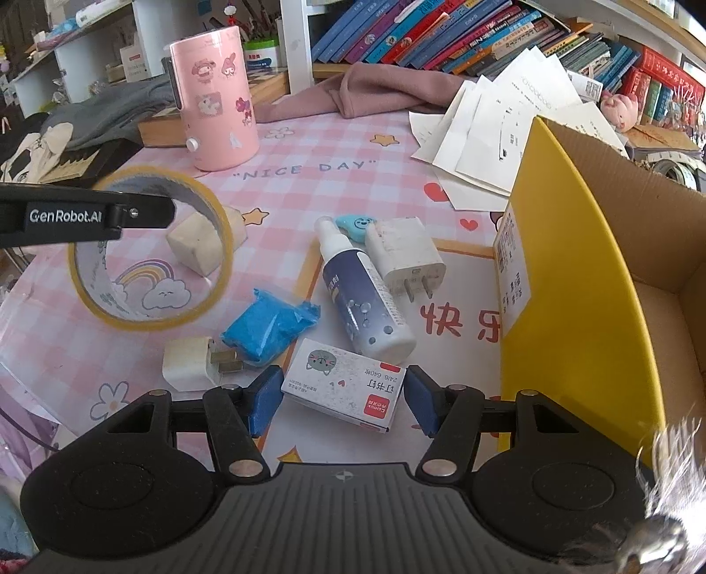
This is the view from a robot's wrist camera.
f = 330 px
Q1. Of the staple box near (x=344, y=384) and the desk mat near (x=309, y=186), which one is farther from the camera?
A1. the desk mat

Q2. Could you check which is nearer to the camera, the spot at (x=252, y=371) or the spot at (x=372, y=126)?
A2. the spot at (x=252, y=371)

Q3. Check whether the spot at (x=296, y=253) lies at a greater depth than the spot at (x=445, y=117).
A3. no

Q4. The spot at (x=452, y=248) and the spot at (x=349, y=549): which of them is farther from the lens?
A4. the spot at (x=452, y=248)

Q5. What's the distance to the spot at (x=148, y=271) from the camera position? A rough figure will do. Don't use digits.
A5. twenty-five centimetres

